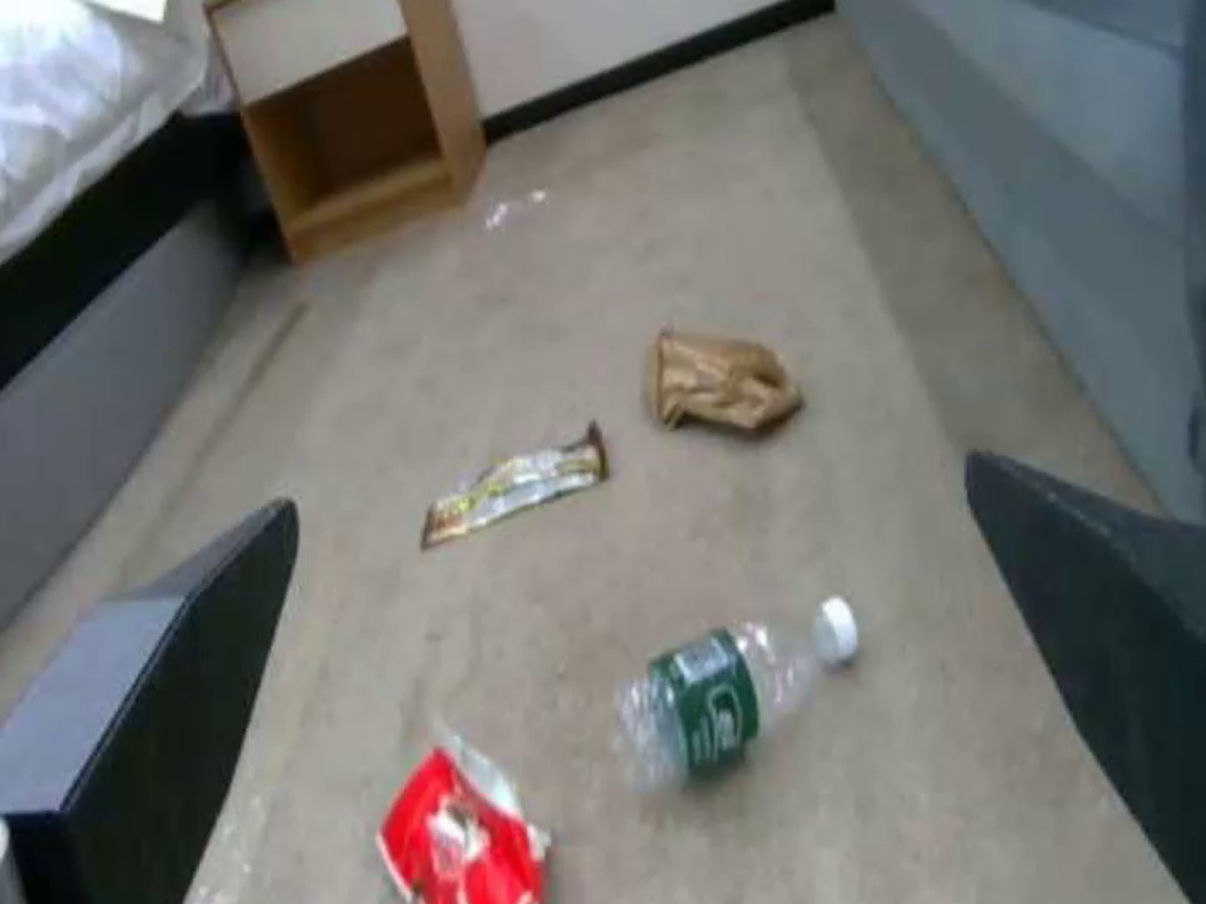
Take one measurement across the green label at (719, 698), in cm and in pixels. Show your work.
Real span ≈ 5.1 cm
Edge pixels: (678, 715), (753, 686)
Apparent span = sqrt((753 - 678)^2 + (715 - 686)^2) = 80 px
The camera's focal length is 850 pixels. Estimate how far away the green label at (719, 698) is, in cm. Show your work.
Distance from the camera = focal length * real span / apparent span = 850 * 5.1 / 80 = 54.2 cm
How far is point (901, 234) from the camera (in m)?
1.017
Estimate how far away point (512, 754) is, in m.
0.637
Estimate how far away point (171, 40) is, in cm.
147.4
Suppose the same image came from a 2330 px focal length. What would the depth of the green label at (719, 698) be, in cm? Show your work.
Distance from the camera = focal length * real span / apparent span = 2330 * 5.1 / 80 = 148.5 cm
